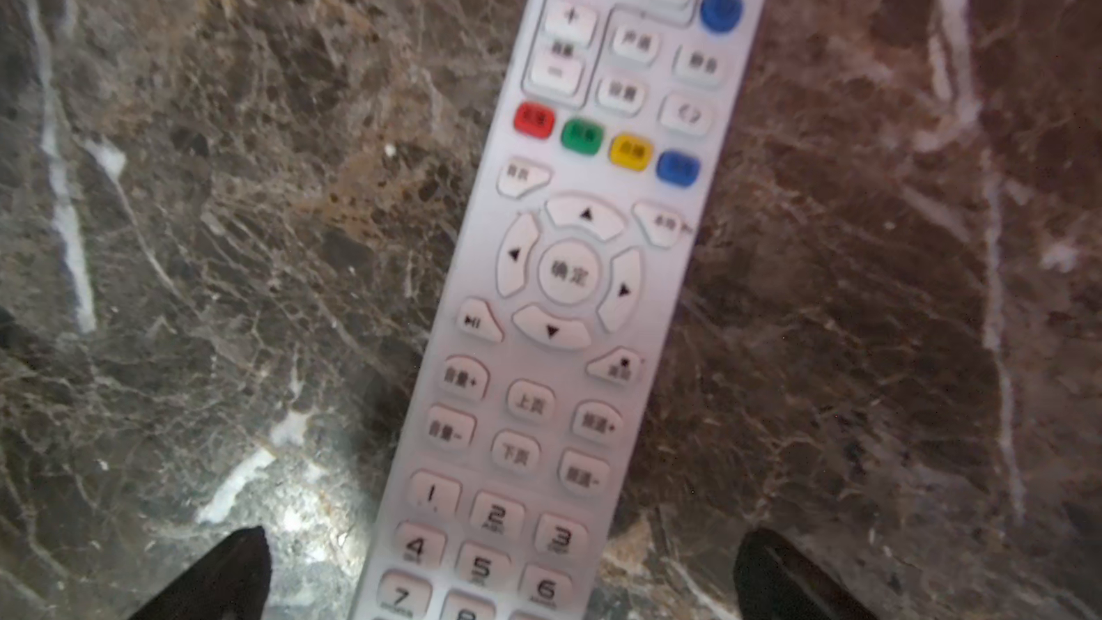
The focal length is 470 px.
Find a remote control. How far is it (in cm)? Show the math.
Position in the image: (641, 15)
Opposite edges: (443, 291), (659, 354)
Apparent span = √((659 − 443)² + (354 − 291)²) = 225 px
Real span ≈ 4.9 cm
Distance from the camera = focal length × real span / apparent span = 470 × 4.9 / 225 = 10.2 cm
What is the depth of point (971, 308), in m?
0.116
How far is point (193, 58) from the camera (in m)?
0.118
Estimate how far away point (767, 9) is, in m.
0.115
